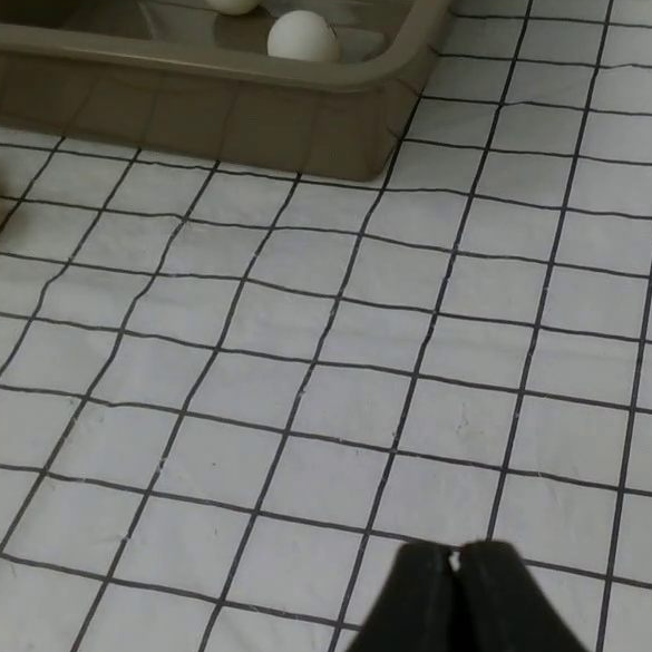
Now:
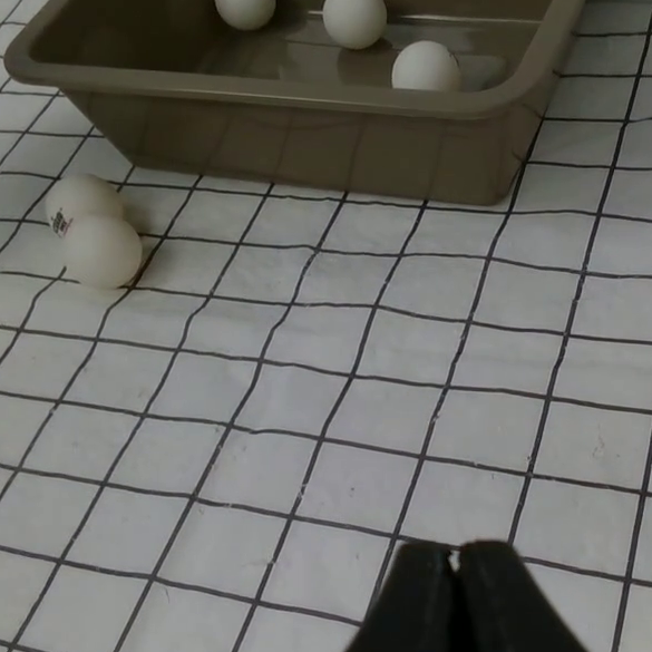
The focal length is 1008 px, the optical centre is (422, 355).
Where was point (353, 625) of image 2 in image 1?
[209, 602]
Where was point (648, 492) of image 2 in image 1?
[508, 468]
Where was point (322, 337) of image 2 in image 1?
[187, 308]
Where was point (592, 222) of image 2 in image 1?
[465, 202]
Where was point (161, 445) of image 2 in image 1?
[10, 416]
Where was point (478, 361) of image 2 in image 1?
[347, 337]
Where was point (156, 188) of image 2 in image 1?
[15, 149]
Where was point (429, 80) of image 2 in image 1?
[305, 50]
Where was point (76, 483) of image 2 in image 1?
out of view
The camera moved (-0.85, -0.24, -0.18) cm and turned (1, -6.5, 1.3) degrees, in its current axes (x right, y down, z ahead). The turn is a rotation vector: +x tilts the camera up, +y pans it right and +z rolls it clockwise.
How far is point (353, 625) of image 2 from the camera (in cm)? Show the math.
In image 1: (209, 602)
Lens distortion: small
With the camera's turn undone = (209, 602) rotated by (-1, 6.5, -1.3) degrees = (331, 620)
Disparity in x = 331 − 353 = -22 px
Pixels from centre = 331 − 422 = -91 px
Depth = (focal length × move right − pixels from centre × move ahead) ÷ disparity = (1008 × (-0.85) − (-91) × (-0.18)) ÷ (-22) = (-856.8 − 16.38) ÷ (-22) = -873.18 ÷ (-22) = 39.7 cm
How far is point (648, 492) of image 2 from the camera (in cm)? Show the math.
In image 1: (508, 468)
Lens distortion: small
With the camera's turn undone = (508, 468) rotated by (-1, 6.5, -1.3) degrees = (628, 485)
Disparity in x = 628 − 648 = -20 px
Pixels from centre = 628 − 422 = 206 px
Depth = (focal length × move right − pixels from centre × move ahead) ÷ disparity = (1008 × (-0.85) − 206 × (-0.18)) ÷ (-20) = (-856.8 − (-37.08)) ÷ (-20) = -819.72 ÷ (-20) = 41.0 cm
